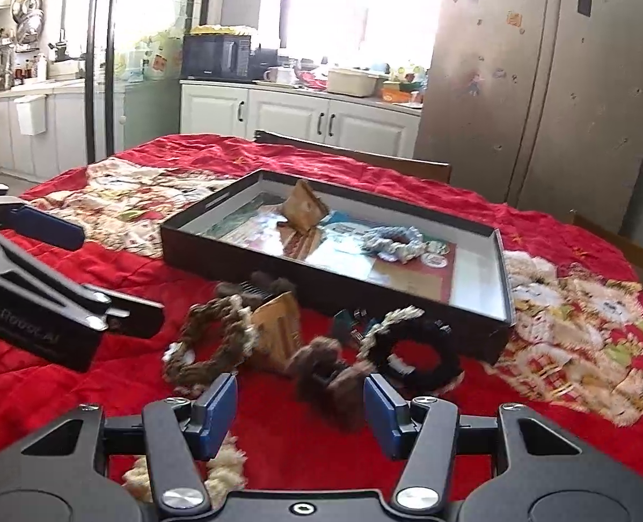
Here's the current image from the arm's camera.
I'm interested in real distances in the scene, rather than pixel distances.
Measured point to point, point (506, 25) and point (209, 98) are 156.3 cm apart.
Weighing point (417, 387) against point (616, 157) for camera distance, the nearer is point (417, 387).
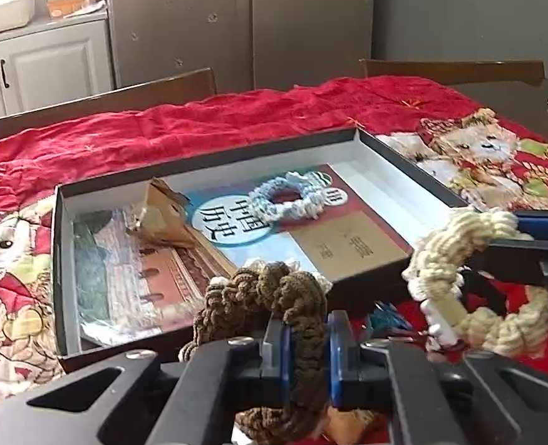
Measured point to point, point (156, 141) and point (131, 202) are 14.4 cm apart.
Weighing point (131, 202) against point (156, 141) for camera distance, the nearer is point (131, 202).
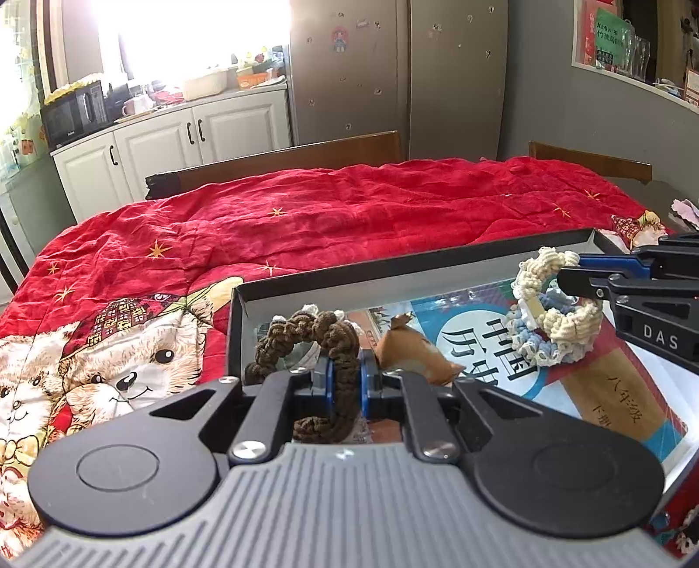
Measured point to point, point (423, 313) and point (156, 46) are 213.5 cm apart.
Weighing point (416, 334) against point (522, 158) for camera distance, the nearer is point (416, 334).
